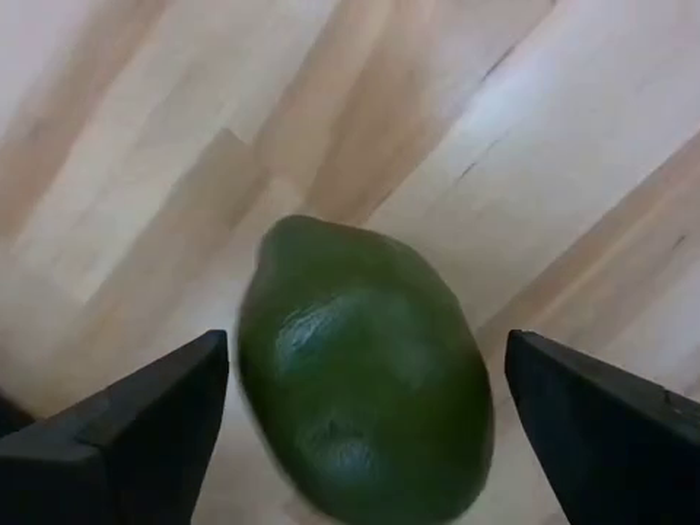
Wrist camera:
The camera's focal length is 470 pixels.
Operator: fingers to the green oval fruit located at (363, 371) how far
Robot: About 2.1 cm
